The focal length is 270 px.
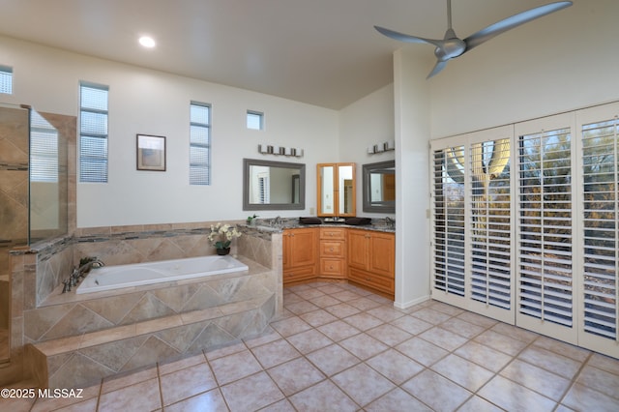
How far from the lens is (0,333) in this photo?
7.95 ft

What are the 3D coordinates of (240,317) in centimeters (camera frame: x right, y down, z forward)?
(-69, 112, 266)

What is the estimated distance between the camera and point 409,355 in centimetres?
237

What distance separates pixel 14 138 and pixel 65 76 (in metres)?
0.93

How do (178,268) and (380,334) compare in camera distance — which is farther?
(178,268)

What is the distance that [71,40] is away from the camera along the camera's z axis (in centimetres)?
301

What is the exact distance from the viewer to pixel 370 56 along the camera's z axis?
3441mm

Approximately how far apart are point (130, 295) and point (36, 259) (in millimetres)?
767

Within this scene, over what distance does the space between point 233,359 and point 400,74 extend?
3.63m

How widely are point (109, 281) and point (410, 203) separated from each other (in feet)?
12.2

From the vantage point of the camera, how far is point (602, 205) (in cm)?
232

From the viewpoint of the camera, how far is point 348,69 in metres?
3.77

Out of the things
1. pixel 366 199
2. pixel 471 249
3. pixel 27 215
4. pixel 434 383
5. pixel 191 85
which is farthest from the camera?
pixel 366 199

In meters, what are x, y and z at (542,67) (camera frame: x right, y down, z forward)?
(2.34, -1.40, 2.68)

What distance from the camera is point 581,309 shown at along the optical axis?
2.42 meters

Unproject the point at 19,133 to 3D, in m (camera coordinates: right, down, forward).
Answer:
(-3.07, -0.76, 2.82)

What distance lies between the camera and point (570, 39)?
8.19ft

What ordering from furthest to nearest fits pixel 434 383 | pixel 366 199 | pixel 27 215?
pixel 366 199 > pixel 27 215 > pixel 434 383

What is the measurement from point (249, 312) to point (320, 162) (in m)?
3.29

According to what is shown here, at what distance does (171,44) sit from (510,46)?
383cm

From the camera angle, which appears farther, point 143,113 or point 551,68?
point 143,113

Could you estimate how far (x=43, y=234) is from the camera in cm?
254

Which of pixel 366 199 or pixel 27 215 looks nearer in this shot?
pixel 27 215
